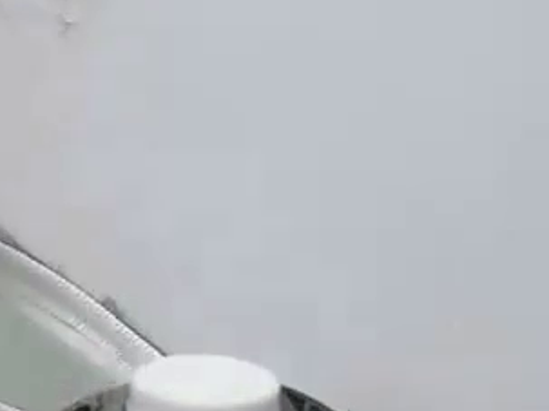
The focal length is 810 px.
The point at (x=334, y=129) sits 51.8 cm from the camera.
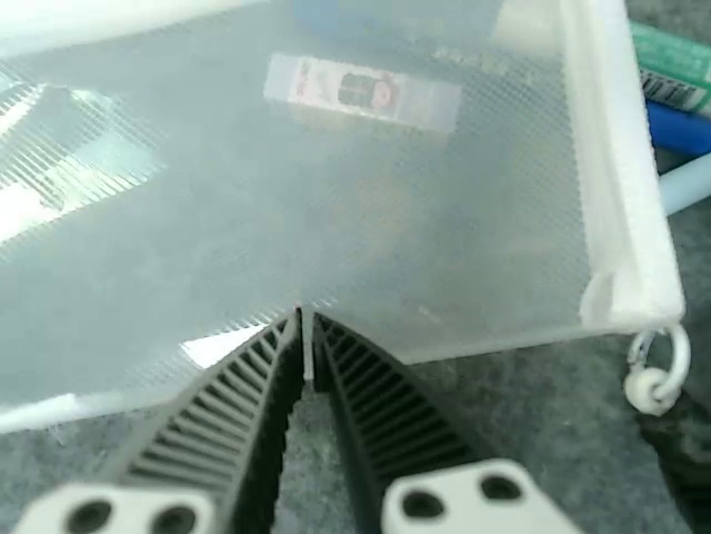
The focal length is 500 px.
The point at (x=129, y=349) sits 15.1 cm from the camera.
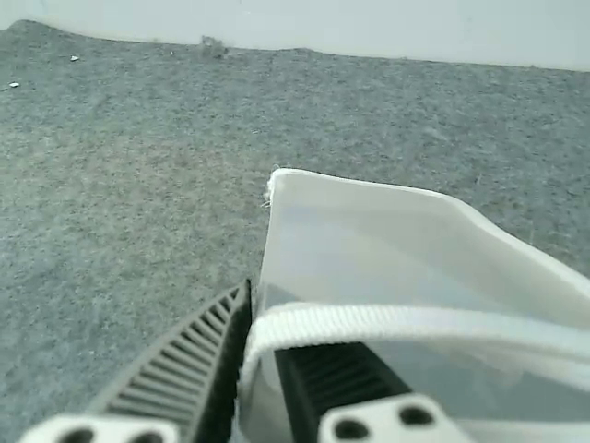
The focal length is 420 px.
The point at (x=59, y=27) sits 55.6 cm from the camera.
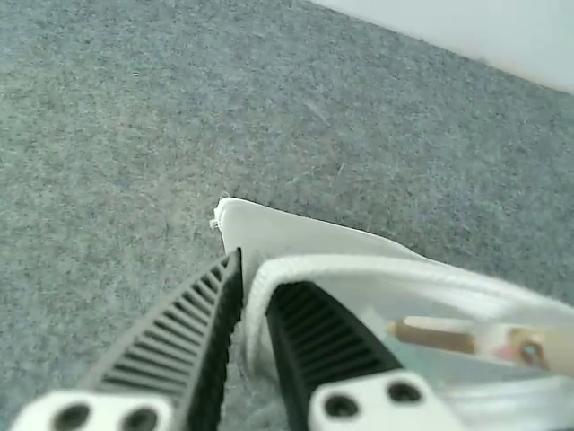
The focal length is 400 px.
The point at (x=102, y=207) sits 30.8 cm from the camera.
